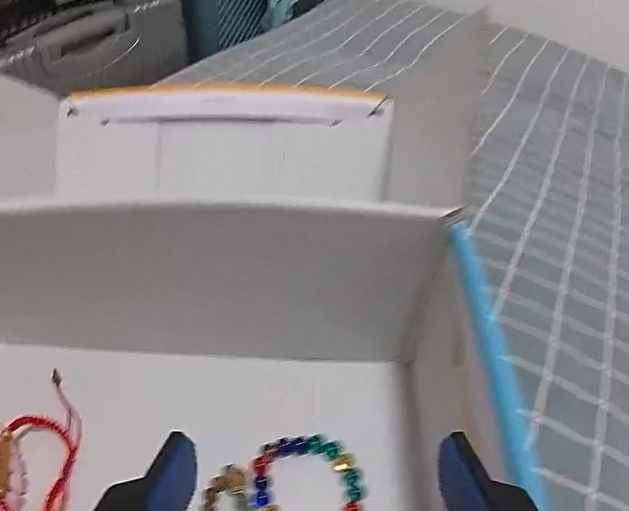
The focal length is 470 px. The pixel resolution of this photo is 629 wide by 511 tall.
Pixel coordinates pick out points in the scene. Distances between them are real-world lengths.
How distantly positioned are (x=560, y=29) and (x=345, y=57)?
1.771ft

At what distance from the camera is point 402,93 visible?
1.348ft

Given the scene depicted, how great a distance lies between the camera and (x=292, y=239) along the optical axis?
234 millimetres

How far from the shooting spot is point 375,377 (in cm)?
28.8

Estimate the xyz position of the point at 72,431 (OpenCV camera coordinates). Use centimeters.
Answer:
(-15.1, 10.3, 24.4)

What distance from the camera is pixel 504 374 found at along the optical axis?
0.514ft

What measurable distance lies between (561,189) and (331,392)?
1.376 ft

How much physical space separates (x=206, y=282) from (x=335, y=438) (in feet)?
0.381

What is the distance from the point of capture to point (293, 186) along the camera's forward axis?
44.5cm

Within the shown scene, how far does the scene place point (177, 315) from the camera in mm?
270

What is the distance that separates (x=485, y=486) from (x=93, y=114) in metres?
0.478

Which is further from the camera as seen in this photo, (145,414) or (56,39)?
(56,39)

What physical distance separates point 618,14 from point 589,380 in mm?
954

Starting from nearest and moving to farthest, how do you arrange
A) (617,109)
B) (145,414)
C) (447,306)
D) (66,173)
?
1. (447,306)
2. (145,414)
3. (66,173)
4. (617,109)

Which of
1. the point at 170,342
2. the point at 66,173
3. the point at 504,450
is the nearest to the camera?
the point at 504,450

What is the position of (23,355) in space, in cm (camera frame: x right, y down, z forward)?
(-21.2, 6.4, 28.4)

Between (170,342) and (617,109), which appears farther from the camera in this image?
(617,109)

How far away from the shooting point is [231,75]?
29.22 inches

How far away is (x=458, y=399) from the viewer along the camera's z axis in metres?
0.191

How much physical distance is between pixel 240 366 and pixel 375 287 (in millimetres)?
103

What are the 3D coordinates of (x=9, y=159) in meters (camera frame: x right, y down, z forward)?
(-0.267, -0.095, 0.342)

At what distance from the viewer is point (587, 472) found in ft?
0.761

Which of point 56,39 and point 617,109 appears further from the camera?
point 617,109
